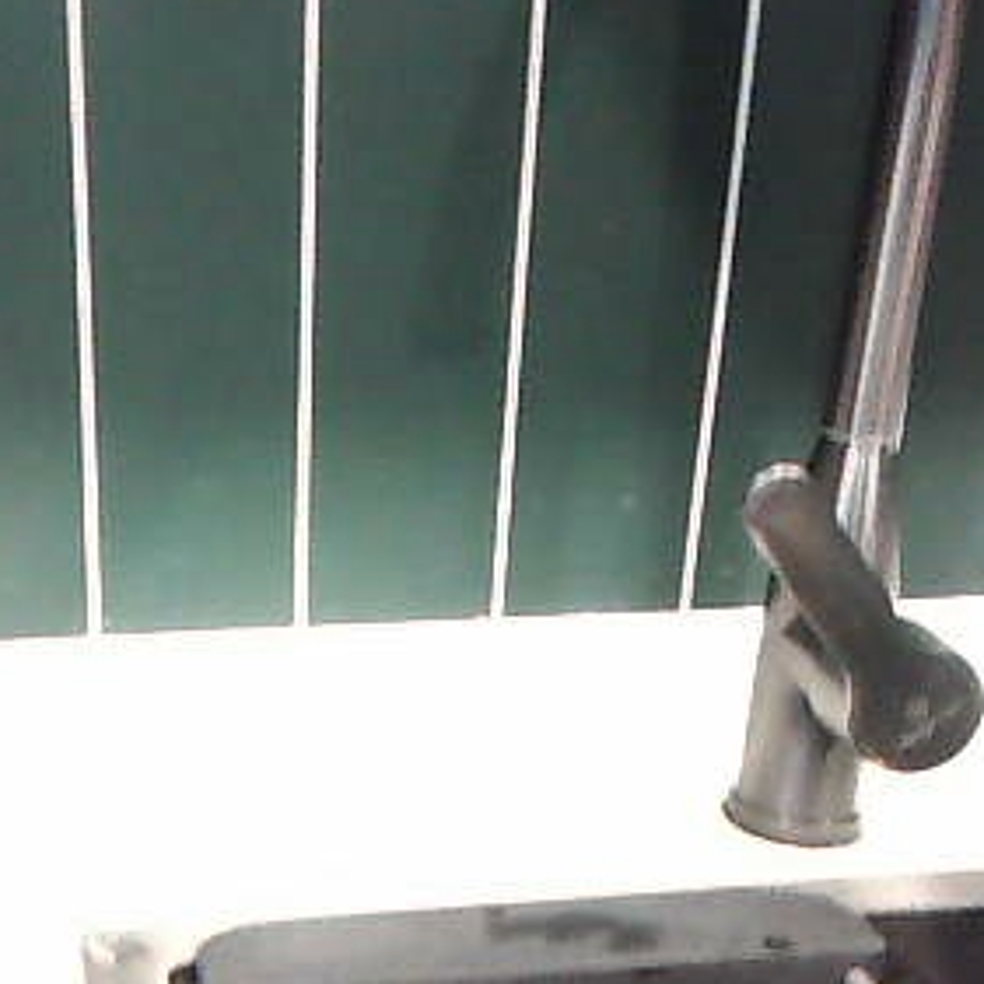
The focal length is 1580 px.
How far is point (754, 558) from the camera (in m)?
0.621
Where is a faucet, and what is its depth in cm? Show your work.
Position in the image: (856, 684)
Endpoints: (849, 837), (898, 12)
Apparent span = √((898 − 849)² + (837 − 12)²) = 826 px
Real span ≈ 26.8 cm
Depth = focal length × real span ÷ apparent span = 1580 × 26.8 ÷ 826 = 51.3 cm
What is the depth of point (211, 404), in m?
0.560
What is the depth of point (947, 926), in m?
0.517
